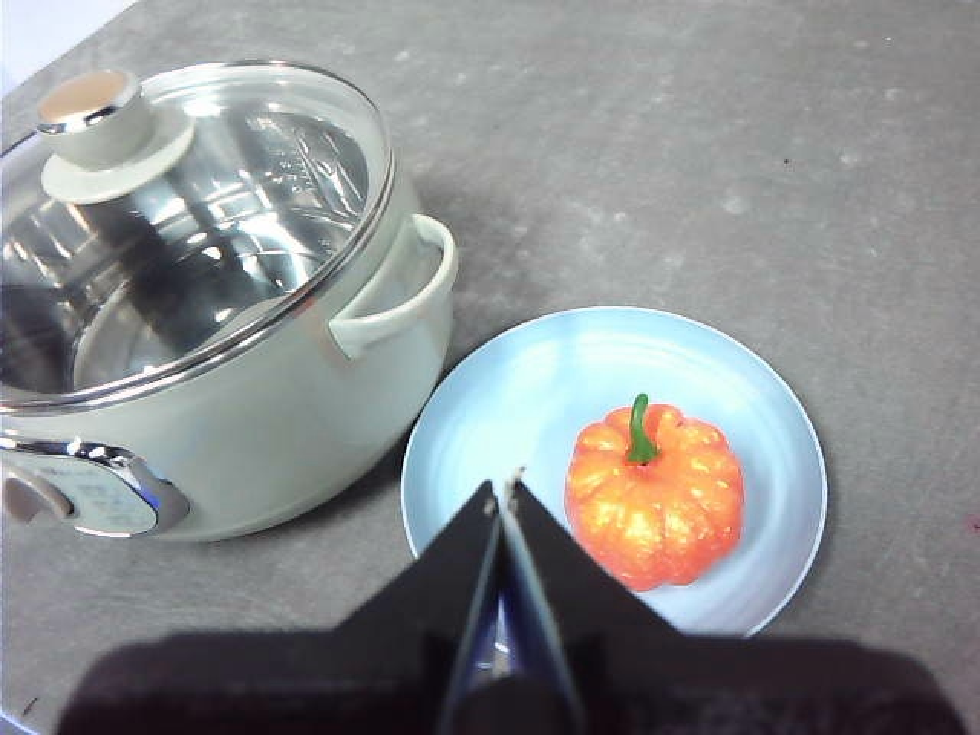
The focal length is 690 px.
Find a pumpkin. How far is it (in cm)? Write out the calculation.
Position in the image: (656, 498)
Edges: (654, 405), (654, 587)
Apparent size = 587 - 405 = 182 px
Actual size ≈ 7.8 cm
Distance = focal length · actual size / apparent size = 690 · 7.8 / 182 = 29.6 cm
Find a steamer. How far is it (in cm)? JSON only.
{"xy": [276, 382], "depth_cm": 28.1}
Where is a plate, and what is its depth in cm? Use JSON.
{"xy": [504, 382], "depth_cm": 39.3}
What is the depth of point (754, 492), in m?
0.335
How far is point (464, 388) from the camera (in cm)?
38.3
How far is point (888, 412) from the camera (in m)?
0.353
